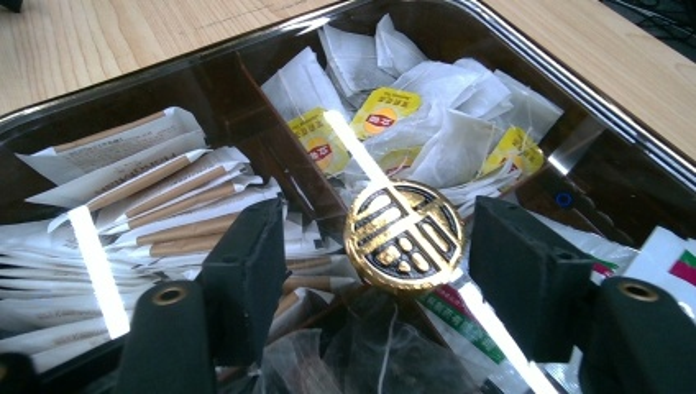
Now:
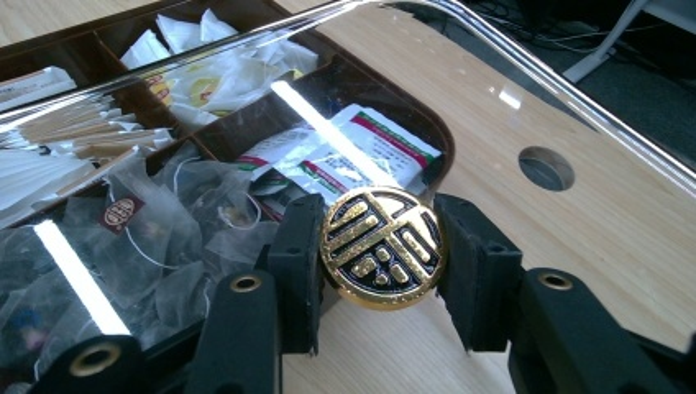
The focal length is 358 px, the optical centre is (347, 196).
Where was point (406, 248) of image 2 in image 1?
moved
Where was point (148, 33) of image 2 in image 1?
[307, 53]
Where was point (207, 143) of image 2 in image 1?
hidden
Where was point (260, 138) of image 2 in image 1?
hidden
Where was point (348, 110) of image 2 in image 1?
[658, 246]
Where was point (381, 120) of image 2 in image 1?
out of view
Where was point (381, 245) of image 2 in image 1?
moved
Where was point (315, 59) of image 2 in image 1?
[556, 118]
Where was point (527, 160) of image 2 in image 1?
out of view
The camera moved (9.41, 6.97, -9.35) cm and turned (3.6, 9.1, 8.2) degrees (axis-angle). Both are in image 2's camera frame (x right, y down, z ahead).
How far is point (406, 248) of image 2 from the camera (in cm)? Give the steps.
In image 1: it moved, so can't triangulate
Estimated depth ~ 9.0 cm
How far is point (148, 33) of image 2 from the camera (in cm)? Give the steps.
In image 1: (307, 53)
Lens distortion: small
With the camera's turn undone = (307, 53) rotated by (-3.6, -9.1, -8.2) degrees = (231, 85)
Disparity in x = 231 - 148 = 83 px
Pixels from centre = 231 - 347 = -116 px
Depth = (focal length * move right - pixels from centre * move ahead) / disparity = (358 * 9.41 - (-116) * (-9.35)) / 83 = (3368.78 - 1084.6) / 83 = 2284.18 / 83 = 27.5 cm
